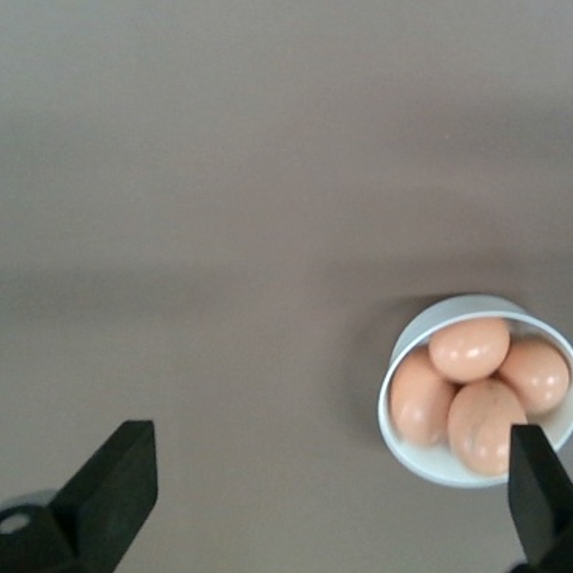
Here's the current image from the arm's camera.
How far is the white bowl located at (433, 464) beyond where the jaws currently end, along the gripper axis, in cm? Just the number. 18.1
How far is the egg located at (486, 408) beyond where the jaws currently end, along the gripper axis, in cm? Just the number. 16.1
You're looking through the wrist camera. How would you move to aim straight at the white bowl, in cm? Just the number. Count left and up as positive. [-4.6, -10.9]
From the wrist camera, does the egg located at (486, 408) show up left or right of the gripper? right
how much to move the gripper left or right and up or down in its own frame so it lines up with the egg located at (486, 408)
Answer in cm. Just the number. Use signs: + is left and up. [-7.2, -6.5]
